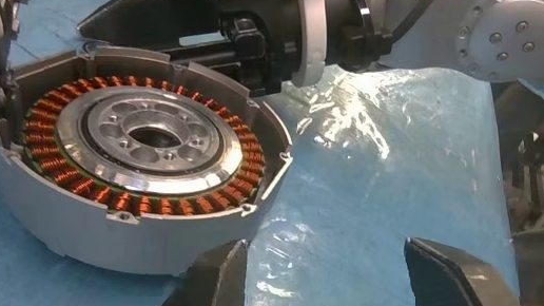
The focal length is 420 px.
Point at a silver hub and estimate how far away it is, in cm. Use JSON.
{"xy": [150, 140], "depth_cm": 14.4}
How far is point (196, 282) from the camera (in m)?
0.082
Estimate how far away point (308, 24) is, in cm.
18.4
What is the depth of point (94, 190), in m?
0.113
